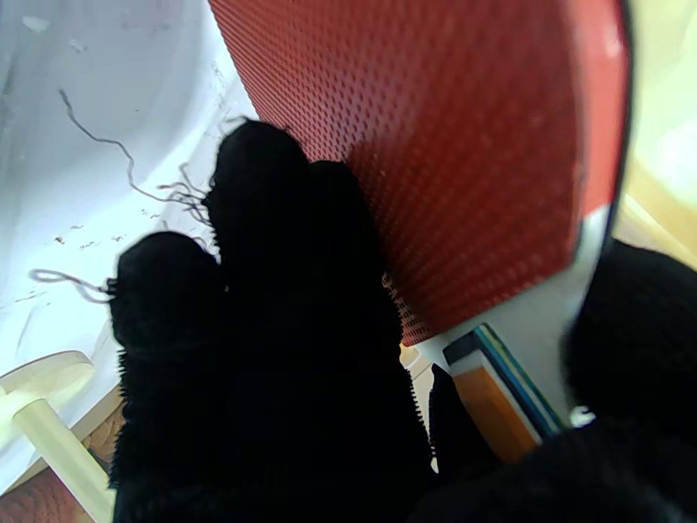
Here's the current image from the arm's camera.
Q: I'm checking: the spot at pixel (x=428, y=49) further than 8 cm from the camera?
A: No
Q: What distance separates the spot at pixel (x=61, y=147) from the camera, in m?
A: Approximately 0.162 m
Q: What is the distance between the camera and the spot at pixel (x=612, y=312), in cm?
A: Approximately 6.1 cm
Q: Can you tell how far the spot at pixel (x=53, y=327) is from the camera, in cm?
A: Approximately 25.6 cm
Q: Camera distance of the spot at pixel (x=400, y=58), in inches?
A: Approximately 2.7 in
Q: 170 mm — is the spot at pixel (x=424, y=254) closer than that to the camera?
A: Yes
